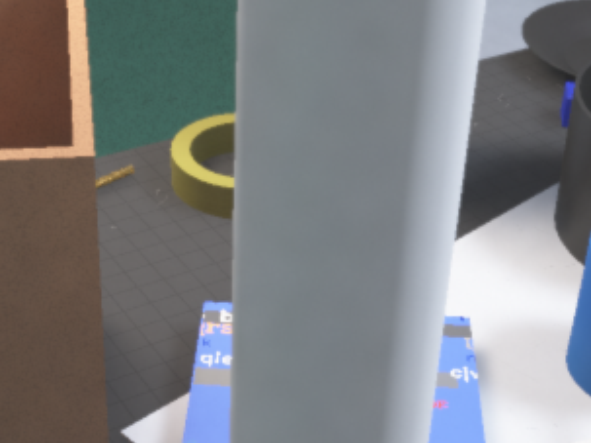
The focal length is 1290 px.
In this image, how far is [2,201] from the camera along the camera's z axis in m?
0.47

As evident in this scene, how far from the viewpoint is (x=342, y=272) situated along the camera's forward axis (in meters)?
0.28

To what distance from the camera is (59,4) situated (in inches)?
24.88

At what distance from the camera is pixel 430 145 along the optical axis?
26.6 centimetres

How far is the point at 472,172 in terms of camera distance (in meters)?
0.90

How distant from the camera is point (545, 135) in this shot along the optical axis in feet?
3.11

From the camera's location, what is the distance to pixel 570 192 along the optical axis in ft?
2.64
